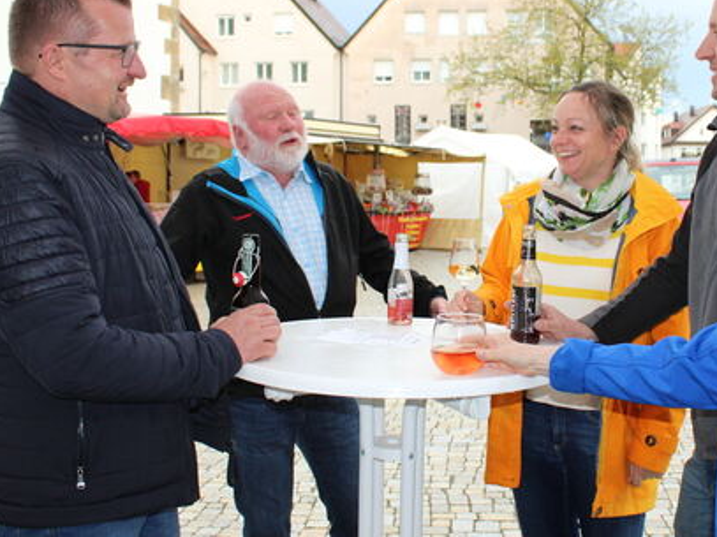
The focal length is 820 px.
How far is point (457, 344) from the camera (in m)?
2.03
